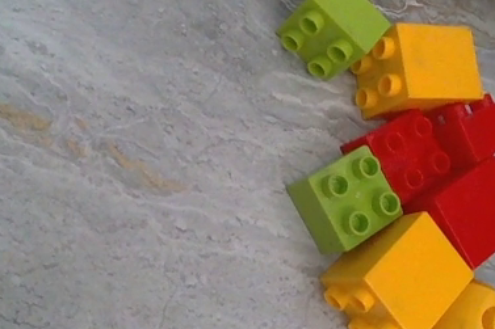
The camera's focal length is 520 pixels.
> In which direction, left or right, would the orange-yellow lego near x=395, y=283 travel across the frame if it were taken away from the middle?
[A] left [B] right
[B] right
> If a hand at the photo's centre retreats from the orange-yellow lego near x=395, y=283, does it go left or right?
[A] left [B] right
[A] left
